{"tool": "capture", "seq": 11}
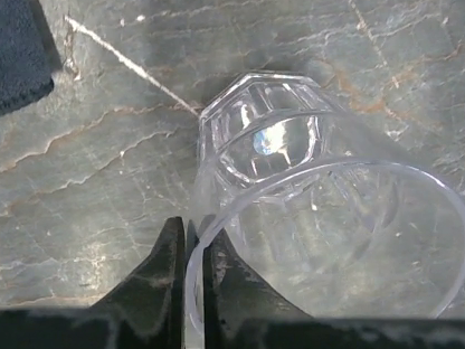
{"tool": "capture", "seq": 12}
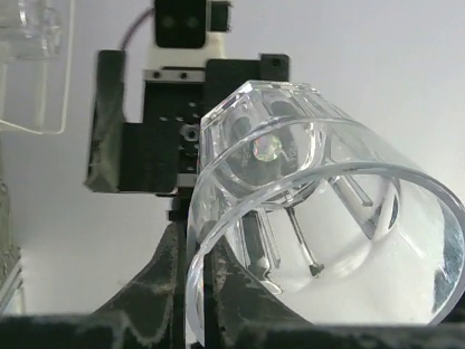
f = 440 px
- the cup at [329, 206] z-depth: 0.178 m
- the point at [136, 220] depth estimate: 0.847 m
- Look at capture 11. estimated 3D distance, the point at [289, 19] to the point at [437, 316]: 0.226 m
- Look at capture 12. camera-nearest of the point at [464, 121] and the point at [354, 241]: the point at [354, 241]
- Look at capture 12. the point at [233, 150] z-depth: 0.147 m
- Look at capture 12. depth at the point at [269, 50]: 0.759 m
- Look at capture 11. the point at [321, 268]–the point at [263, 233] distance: 0.050 m
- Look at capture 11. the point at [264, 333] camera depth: 0.040 m
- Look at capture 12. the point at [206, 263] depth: 0.104 m
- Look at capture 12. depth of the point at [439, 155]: 0.868 m
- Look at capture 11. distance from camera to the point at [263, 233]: 0.229 m
